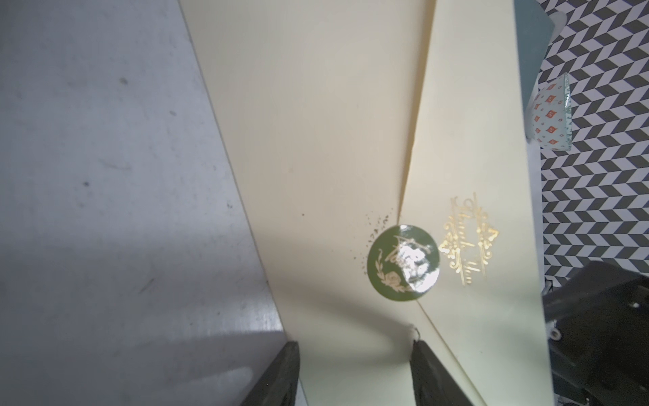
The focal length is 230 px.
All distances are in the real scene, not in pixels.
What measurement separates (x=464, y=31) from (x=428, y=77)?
18 mm

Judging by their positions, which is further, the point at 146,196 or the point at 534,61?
the point at 534,61

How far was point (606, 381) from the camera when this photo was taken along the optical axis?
0.401 feet

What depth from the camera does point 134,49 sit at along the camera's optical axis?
68 mm

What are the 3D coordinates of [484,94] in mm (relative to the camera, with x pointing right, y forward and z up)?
(51, 83, 43)

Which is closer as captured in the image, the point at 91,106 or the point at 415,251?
the point at 91,106

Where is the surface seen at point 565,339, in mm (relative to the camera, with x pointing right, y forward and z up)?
(127, 130, -65)

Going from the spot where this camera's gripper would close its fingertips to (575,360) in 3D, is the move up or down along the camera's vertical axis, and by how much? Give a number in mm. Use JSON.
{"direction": "down", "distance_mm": 21}

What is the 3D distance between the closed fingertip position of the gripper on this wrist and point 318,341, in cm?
1.2

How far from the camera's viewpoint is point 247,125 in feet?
0.272

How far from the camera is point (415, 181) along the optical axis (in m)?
0.090

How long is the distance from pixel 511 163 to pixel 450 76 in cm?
4.0

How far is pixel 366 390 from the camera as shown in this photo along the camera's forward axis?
0.340 feet

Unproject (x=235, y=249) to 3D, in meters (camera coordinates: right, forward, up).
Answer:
(-0.041, 0.085, -0.011)

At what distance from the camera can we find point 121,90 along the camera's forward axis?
0.066 m

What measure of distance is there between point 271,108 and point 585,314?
185mm

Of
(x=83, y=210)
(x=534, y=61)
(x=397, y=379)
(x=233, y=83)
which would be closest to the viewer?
(x=83, y=210)

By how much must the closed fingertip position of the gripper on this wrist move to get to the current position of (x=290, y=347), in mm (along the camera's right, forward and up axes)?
(-20, -10, 5)

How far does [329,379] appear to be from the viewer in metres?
0.100

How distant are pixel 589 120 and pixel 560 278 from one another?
344 millimetres

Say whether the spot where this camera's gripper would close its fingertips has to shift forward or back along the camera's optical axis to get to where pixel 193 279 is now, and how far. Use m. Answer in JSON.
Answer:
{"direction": "back", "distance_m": 0.020}

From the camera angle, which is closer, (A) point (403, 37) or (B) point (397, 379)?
(A) point (403, 37)

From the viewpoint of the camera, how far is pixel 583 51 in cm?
49.8

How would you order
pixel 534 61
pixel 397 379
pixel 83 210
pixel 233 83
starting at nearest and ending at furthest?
pixel 83 210 → pixel 233 83 → pixel 397 379 → pixel 534 61

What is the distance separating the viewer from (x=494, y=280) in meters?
0.098

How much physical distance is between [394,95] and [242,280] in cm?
8.7

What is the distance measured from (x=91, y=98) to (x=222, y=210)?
0.042 meters
